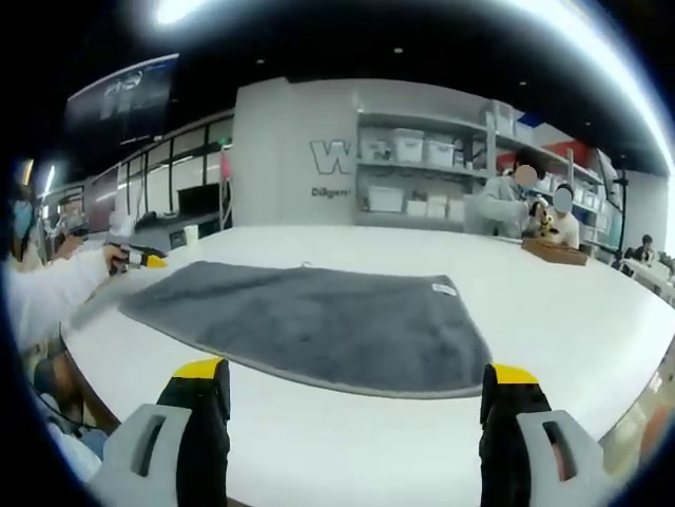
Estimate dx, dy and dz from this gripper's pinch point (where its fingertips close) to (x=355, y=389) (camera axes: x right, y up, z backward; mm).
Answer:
(-5, -78, -82)

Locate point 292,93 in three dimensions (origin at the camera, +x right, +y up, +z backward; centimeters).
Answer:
(-77.3, 228.7, -228.2)

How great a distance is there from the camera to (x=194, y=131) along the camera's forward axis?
280.7cm

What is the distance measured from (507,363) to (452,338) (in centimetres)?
9.4

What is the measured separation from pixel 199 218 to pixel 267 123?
4.845 ft

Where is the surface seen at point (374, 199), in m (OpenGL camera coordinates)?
(0.274, 0.711, -2.383)

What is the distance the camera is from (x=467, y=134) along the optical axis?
86.39 inches

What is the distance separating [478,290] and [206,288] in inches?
23.85

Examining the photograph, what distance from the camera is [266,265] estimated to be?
1.903ft

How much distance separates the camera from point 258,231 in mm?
1058

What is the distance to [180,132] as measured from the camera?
271.5 cm

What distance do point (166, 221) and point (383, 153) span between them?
96.59 inches

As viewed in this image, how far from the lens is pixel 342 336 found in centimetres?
29.8

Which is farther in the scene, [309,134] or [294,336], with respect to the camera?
[309,134]

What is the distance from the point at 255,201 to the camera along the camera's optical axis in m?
2.643

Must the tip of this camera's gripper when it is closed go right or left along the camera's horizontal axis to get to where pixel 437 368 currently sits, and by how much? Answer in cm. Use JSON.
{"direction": "right", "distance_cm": 9.3}

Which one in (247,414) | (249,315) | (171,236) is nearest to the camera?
(247,414)

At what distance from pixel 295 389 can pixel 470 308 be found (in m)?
0.335

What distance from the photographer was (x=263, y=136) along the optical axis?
7.828 ft

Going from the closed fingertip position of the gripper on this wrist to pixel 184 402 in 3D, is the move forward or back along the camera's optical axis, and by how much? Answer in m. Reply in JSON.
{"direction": "back", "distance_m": 0.068}

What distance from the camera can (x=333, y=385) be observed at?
0.215m

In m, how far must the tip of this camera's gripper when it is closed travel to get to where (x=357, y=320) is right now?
0.209

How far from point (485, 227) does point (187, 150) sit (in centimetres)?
466.4

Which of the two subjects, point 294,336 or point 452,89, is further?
point 452,89

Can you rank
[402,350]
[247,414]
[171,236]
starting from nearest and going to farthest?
[247,414]
[402,350]
[171,236]

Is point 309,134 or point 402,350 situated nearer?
point 402,350

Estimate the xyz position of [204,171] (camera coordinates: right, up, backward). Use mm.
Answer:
(-2578, 1622, -3071)
